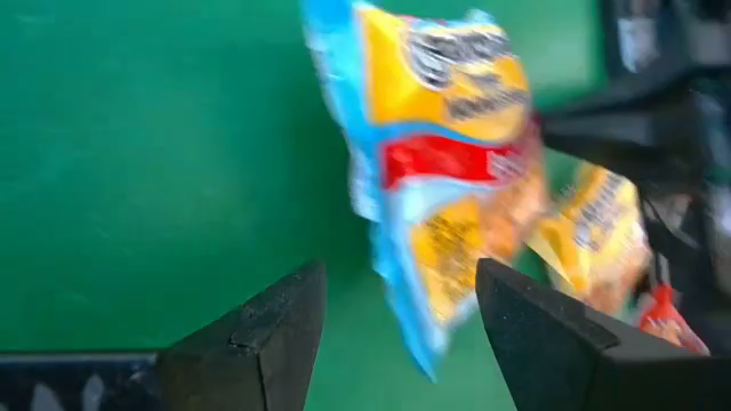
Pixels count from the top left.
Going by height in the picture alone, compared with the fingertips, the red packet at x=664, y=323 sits lower.
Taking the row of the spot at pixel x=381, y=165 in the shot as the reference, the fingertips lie below it.
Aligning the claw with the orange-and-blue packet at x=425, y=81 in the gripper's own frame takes 8 millimeters to the right and 53 millimeters up.
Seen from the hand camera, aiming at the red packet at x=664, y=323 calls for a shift down.
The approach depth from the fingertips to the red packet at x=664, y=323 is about 172 millimeters.
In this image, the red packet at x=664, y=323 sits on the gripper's right.
